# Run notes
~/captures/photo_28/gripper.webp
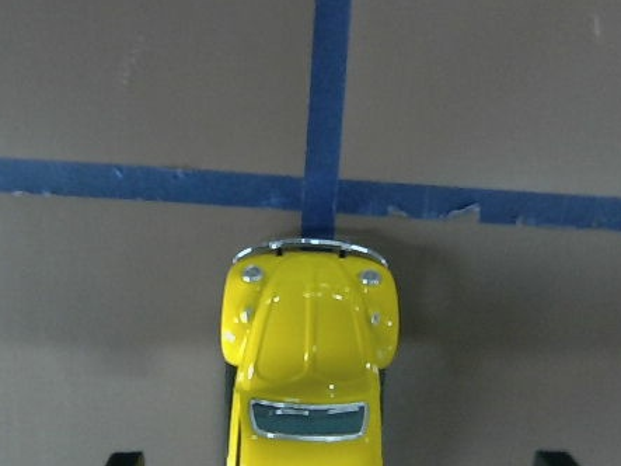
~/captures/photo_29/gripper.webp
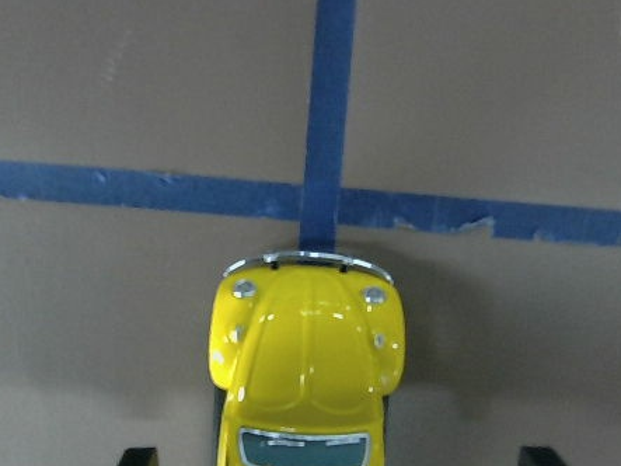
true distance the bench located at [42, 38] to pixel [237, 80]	5 centimetres
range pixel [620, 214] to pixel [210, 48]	12 centimetres
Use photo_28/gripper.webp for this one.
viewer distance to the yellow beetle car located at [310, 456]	16 centimetres
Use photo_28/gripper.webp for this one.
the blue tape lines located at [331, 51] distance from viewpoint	18 centimetres
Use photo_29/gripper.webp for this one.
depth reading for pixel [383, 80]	17 centimetres
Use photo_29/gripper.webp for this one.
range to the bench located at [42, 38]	16 centimetres
